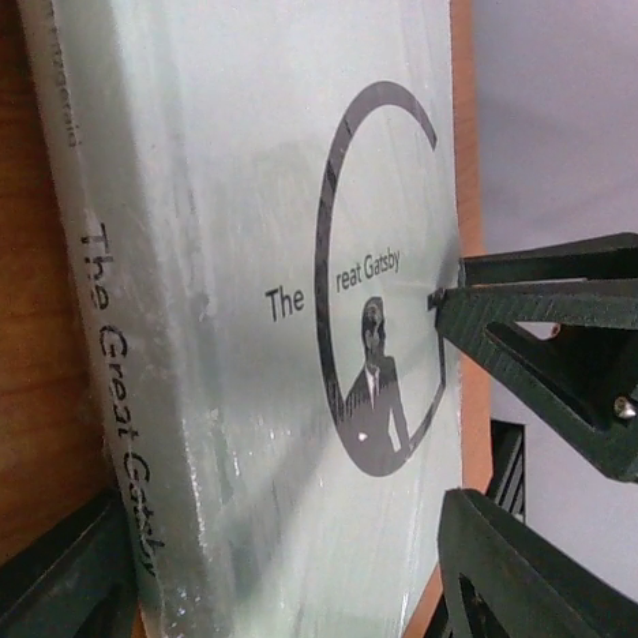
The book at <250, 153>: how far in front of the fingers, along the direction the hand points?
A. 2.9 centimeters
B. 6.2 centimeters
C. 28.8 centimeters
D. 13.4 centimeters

A.

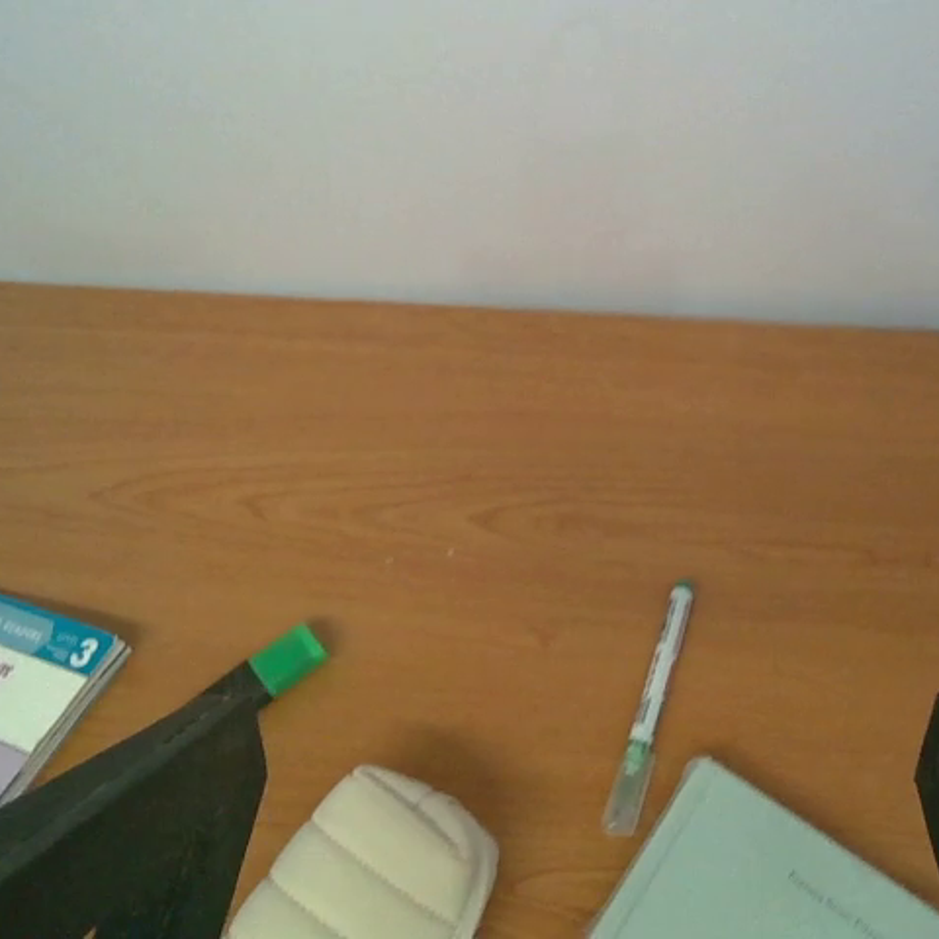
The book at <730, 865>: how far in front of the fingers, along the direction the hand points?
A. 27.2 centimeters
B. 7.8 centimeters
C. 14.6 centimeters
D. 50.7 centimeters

C.

